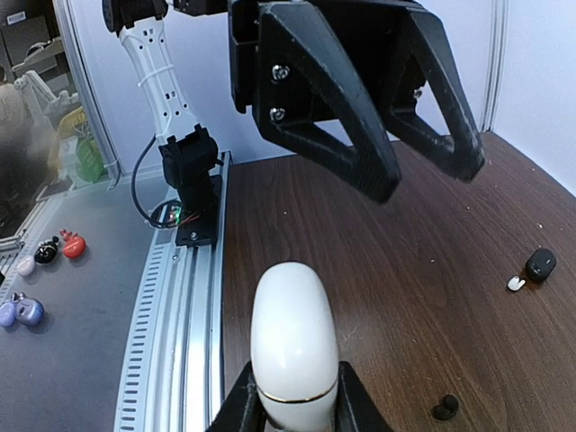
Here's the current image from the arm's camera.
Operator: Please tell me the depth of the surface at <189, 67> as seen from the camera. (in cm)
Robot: 56.0
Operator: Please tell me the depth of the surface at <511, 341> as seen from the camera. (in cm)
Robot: 27.3
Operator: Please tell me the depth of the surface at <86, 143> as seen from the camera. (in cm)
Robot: 64.8
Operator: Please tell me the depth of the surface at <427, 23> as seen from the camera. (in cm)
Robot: 11.0
